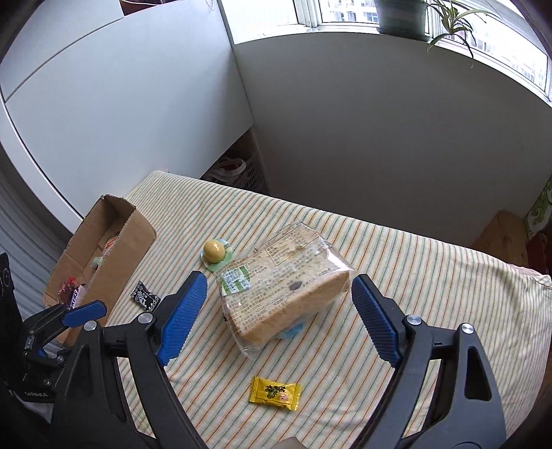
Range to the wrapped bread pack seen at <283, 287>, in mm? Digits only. 164
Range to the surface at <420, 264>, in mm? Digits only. 193
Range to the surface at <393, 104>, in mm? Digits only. 439
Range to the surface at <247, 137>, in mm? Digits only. 772
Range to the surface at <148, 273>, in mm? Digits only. 257
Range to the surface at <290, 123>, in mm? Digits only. 655
